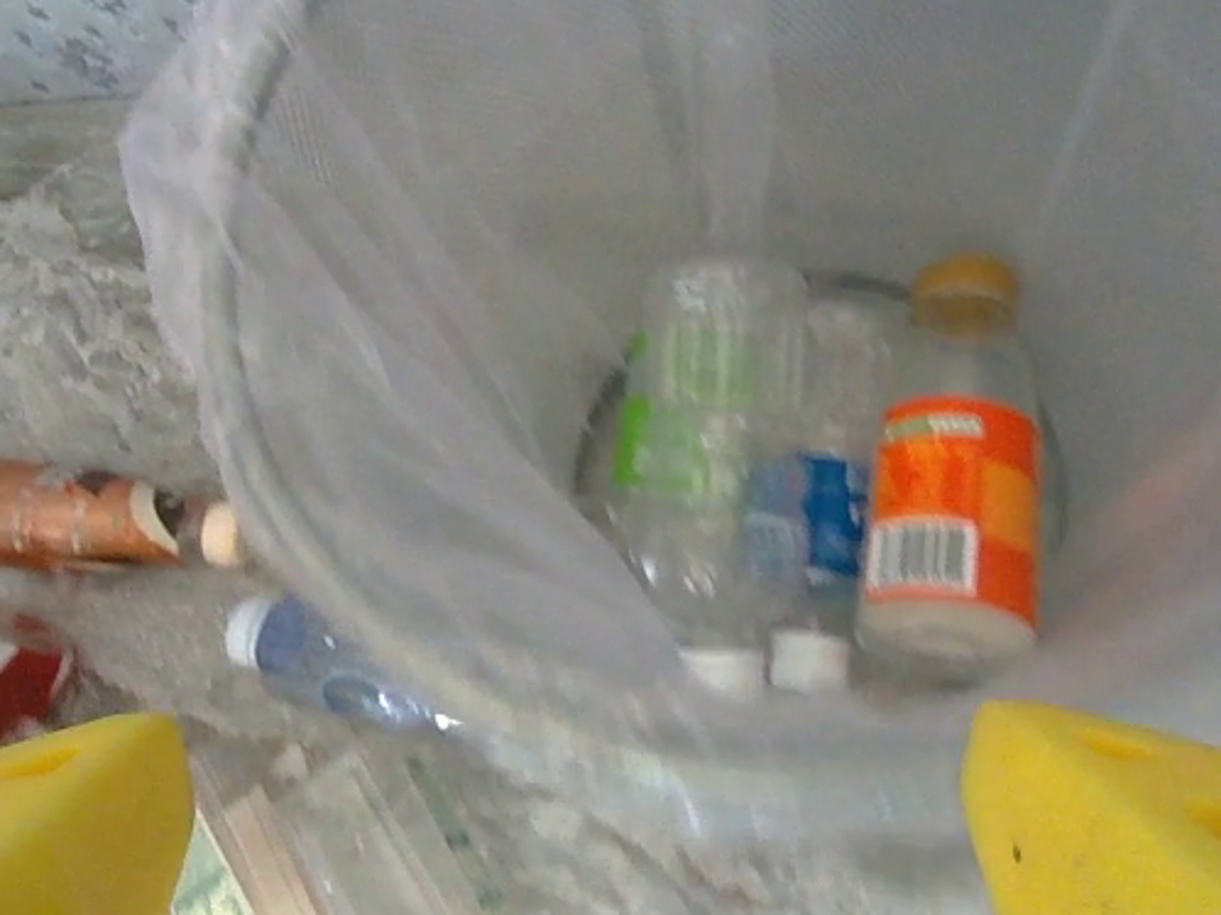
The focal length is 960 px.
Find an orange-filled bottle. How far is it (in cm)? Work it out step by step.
Location: (1, 512)
Opposite edges: (83, 569), (92, 472)
Span in the image = √((92 − 83)² + (569 − 472)²) = 97 px
Real span ≈ 5.0 cm
Distance = focal length × real span ÷ span in the image = 960 × 5.0 ÷ 97 = 49.5 cm
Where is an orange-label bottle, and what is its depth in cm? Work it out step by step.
Location: (950, 539)
Opposite edges: (874, 499), (1035, 514)
Span in the image = √((1035 − 874)² + (514 − 499)²) = 162 px
Real span ≈ 5.3 cm
Distance = focal length × real span ÷ span in the image = 960 × 5.3 ÷ 162 = 31.4 cm
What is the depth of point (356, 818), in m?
0.43
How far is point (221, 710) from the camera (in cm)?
47.3
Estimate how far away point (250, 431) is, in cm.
19.5
